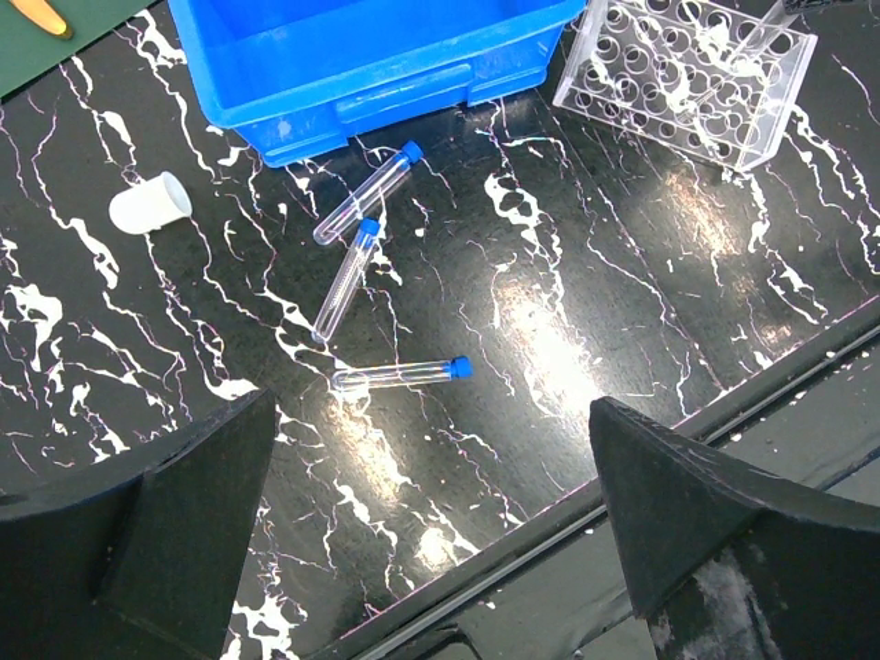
1. If only the left half of the picture were blacked out, would the small white cap located at (157,202) be mostly blacked out too?
yes
2. Which side of centre, left or right, is the only one the small white cap located at (157,202) is absent from?
right
3. Sliding the big blue compartmented plastic bin located at (297,74) straight sideways out of the frame, which way is the longer trip, left or right?
right
